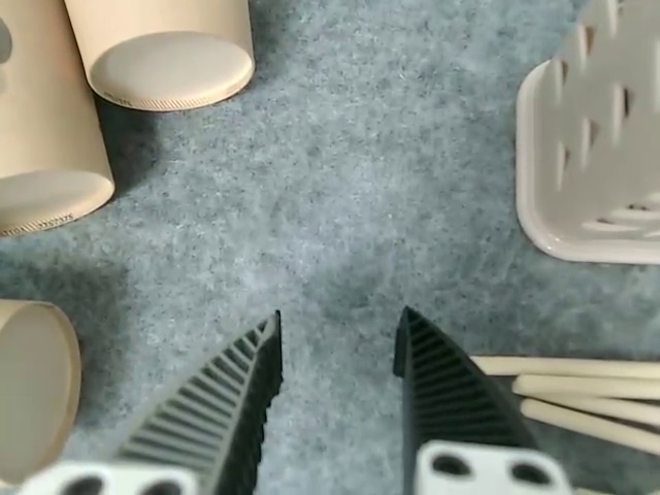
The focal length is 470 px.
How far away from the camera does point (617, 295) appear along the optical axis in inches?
5.94

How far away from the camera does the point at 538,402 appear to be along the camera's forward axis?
139 millimetres

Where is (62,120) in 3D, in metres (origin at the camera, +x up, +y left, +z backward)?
(0.036, 0.076, -0.140)

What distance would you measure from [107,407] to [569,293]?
15.9 centimetres

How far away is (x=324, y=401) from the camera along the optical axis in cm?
15.3

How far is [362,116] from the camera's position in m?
0.160

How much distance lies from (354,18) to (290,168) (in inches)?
2.23

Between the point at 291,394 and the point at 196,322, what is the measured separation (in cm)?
4.0

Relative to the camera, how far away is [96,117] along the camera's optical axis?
157 mm

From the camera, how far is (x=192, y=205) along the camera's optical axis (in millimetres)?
163

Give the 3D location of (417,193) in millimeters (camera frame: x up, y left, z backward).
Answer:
(17, -33, -158)

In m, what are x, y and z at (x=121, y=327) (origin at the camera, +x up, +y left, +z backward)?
(-0.029, 0.069, -0.164)

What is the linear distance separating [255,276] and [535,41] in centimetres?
12.3

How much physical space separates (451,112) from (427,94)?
0.011 metres

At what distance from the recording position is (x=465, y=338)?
6.06 inches

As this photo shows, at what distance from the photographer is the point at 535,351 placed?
15.2 cm

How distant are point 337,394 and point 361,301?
3.2 cm

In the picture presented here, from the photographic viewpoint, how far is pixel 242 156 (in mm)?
163
